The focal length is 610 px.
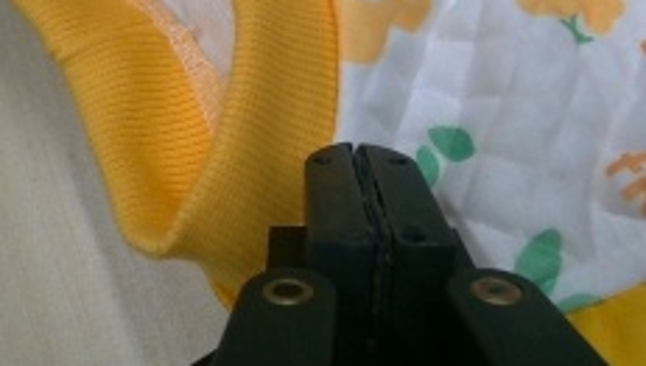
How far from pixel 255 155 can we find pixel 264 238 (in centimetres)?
1.3

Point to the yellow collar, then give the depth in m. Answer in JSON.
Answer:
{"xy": [171, 85], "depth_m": 0.095}

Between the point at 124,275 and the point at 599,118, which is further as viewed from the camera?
the point at 124,275

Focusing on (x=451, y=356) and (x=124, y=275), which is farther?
(x=124, y=275)

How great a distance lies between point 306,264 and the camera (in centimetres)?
7.6

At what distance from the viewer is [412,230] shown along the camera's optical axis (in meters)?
0.076

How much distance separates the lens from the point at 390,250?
7.6 centimetres

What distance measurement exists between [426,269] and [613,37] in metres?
0.054

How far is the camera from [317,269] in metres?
0.074

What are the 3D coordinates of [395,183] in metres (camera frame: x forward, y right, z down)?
(0.085, 0.010, 0.000)

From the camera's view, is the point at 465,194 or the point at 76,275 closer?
the point at 465,194

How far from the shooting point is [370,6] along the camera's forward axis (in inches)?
3.74

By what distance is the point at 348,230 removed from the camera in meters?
0.075

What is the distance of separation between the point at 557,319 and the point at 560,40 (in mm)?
50

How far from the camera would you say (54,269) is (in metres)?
0.133

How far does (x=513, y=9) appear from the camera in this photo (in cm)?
9.8

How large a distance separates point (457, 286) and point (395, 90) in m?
0.036

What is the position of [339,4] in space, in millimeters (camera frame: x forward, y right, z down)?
(95, 3, -28)
